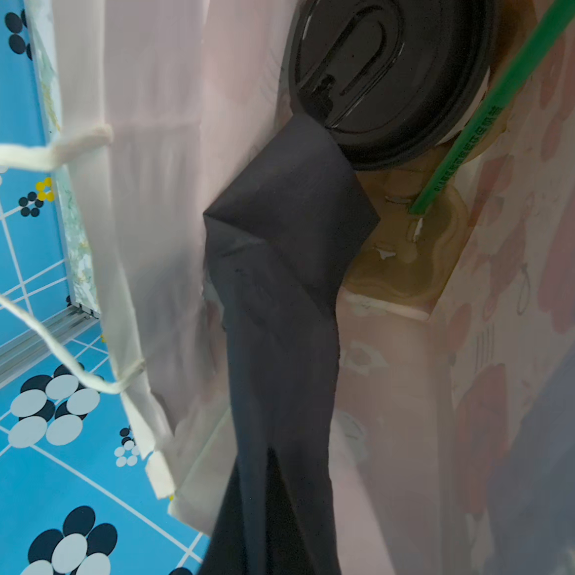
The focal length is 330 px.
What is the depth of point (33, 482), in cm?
41.2
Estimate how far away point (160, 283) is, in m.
0.107
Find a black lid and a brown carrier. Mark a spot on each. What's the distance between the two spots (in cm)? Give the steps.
Black lid: pixel (385, 76), depth ≈ 13.2 cm
Brown carrier: pixel (411, 257), depth ≈ 28.9 cm
Difference across the image ≈ 10.4 cm
Depth difference = 28.9 - 13.2 = 15.7 cm
Distance = √(difference across the image² + depth difference²) = √(10.4² + 15.7²) = 18.8 cm
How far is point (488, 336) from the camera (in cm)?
16.7
